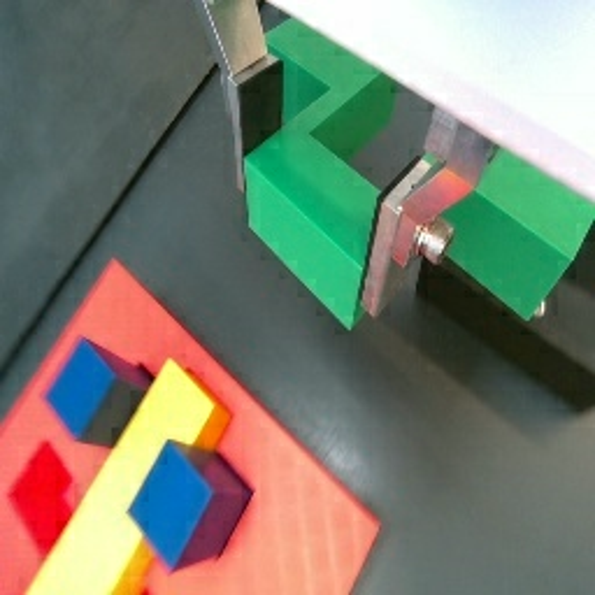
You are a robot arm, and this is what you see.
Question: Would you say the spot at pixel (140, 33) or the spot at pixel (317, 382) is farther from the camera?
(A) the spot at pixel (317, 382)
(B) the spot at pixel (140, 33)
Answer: (B) the spot at pixel (140, 33)

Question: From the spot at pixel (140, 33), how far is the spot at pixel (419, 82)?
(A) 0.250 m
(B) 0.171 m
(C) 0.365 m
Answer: (C) 0.365 m

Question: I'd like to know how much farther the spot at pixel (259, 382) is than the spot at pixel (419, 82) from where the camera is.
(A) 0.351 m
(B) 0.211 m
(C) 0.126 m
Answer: (B) 0.211 m

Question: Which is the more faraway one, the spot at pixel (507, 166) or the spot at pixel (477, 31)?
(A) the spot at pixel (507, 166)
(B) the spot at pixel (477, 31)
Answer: (A) the spot at pixel (507, 166)

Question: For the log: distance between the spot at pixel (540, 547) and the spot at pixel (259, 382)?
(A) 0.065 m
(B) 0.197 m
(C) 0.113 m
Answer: (B) 0.197 m

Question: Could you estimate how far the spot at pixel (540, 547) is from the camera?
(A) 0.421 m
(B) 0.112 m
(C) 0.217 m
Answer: (C) 0.217 m

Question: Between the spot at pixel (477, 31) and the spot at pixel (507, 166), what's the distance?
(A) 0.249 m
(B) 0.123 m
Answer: (B) 0.123 m

